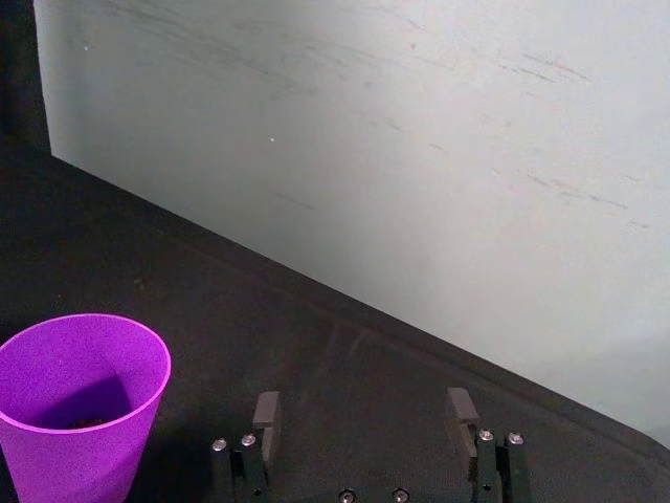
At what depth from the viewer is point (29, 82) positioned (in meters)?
0.70

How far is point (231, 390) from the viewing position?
11.16 inches

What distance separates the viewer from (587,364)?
0.68 meters

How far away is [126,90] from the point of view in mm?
763

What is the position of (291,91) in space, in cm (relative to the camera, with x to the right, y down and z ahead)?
(-6.9, -26.0, 66.6)

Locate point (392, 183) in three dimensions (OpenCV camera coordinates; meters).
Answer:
(0.093, -0.110, 0.667)

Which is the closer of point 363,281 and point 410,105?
point 410,105

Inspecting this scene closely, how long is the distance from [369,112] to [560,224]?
335mm

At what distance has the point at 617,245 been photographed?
59.8cm

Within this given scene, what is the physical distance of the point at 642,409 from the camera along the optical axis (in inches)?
26.62

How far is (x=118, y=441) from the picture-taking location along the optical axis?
16.2cm

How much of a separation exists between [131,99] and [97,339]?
705 mm

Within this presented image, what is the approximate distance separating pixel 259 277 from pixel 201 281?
0.186 ft

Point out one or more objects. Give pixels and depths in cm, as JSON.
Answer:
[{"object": "purple cup", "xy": [79, 402], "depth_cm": 21.8}]

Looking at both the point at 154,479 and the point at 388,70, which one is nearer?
the point at 154,479

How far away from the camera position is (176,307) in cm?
33.6

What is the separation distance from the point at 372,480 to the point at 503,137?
50.4 centimetres
